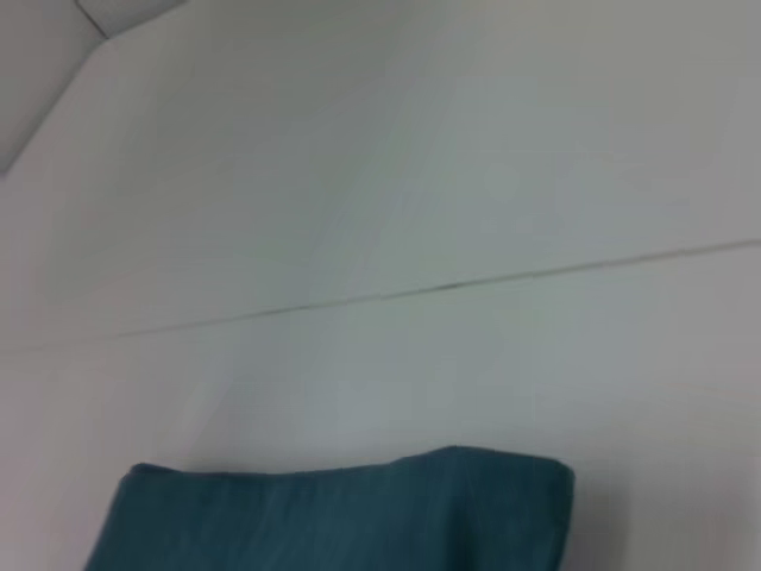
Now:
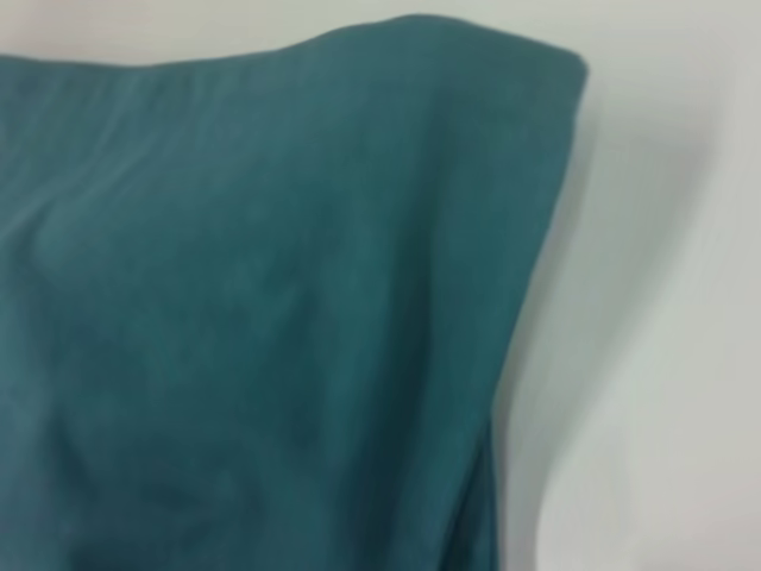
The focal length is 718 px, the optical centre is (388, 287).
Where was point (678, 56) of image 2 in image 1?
[699, 416]
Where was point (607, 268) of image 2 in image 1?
out of view
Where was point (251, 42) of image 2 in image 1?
[365, 424]
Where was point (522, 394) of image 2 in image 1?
out of view
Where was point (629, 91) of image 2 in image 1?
[664, 449]
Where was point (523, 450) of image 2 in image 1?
out of view
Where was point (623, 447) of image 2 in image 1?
out of view
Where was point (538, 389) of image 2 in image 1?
out of view
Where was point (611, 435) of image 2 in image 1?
out of view
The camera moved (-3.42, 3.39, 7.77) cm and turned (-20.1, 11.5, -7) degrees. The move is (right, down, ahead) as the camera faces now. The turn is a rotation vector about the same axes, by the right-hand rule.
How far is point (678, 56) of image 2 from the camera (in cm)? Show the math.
Same point in image 1: (699, 416)
Lens distortion: small
Without the rotation = (699, 416) rotated by (20.1, -11.5, 7) degrees = (535, 187)
Shift in x = 535 - 678 = -143 px
Pixels from centre = 535 - 388 = 147 px
Depth = (focal length × move right - pixels from centre × move ahead) / shift = (718 × (-3.42) - 147 × 7.77) / (-143) = (-2455.56 - 1142.19) / (-143) = -3597.75 / (-143) = 25.2 cm
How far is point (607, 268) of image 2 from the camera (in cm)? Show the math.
Same point in image 1: out of view, so can't triangulate
Depth ≈ 23.1 cm
